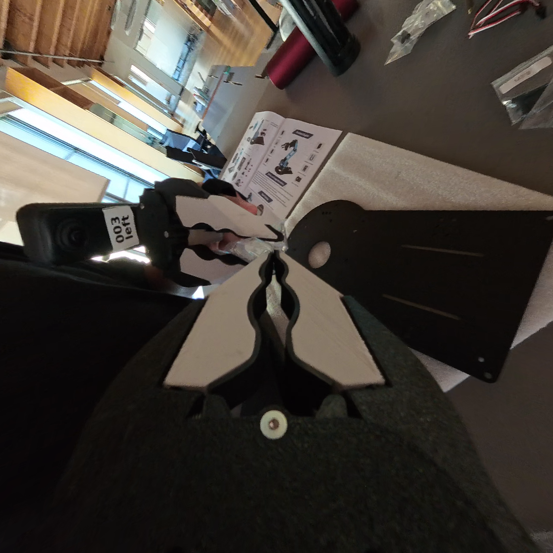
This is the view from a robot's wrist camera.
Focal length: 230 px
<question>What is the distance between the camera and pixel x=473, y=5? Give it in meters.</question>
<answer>Its depth is about 0.257m.</answer>
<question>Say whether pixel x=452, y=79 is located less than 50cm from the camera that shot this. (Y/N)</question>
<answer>Y</answer>
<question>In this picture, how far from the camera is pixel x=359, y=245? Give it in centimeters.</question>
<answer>I'd say 27.7cm.</answer>
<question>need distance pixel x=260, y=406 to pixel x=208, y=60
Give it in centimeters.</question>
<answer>I get 688.5cm.</answer>
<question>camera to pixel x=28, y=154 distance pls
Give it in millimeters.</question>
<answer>It's about 2582mm away.</answer>
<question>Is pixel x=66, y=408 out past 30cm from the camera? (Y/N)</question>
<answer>N</answer>
